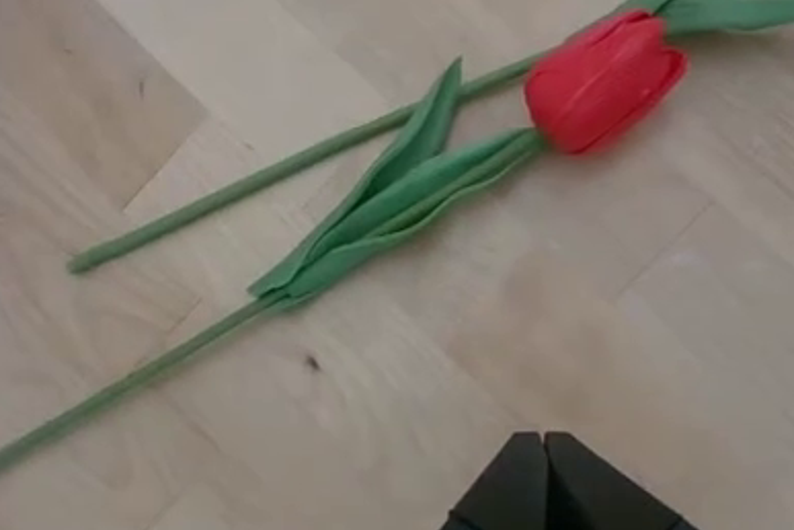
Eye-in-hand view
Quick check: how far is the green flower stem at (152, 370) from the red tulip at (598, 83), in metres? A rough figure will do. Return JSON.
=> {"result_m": 0.18}
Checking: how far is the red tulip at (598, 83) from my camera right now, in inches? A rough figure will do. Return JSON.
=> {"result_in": 7}
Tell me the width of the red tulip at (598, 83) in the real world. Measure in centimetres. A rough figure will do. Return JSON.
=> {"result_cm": 4}
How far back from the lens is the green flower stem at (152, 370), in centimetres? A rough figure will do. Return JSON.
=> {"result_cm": 23}
